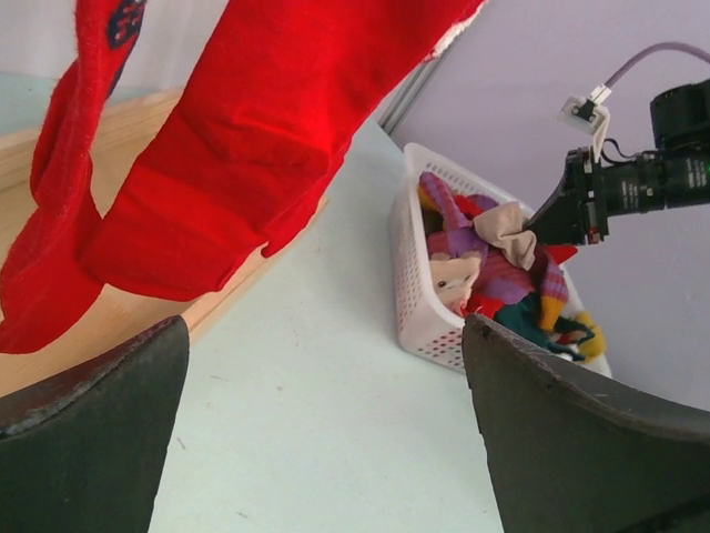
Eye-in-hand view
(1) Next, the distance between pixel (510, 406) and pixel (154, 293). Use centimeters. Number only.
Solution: 20.9
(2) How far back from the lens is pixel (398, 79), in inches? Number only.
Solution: 7.2
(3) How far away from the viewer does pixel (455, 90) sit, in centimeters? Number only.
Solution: 91.7
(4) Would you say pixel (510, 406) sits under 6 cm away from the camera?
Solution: No
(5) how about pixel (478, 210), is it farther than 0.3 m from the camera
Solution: Yes
